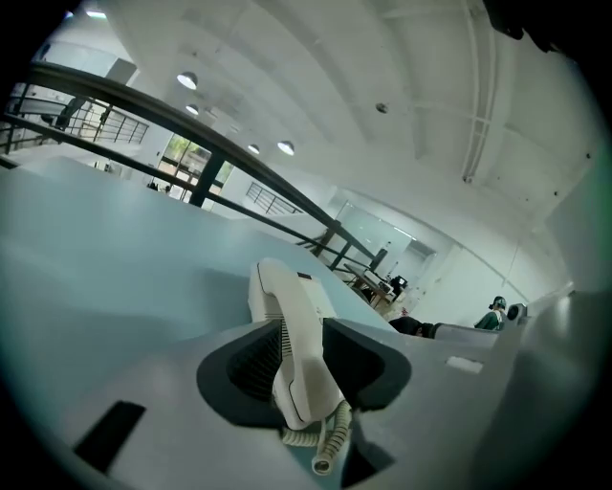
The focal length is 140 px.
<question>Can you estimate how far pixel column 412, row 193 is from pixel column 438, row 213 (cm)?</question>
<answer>About 69cm, straight-line.</answer>
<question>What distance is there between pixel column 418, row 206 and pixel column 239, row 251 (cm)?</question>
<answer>Around 342cm.</answer>
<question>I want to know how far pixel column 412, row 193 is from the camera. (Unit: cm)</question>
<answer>Somewhere near 260cm.</answer>
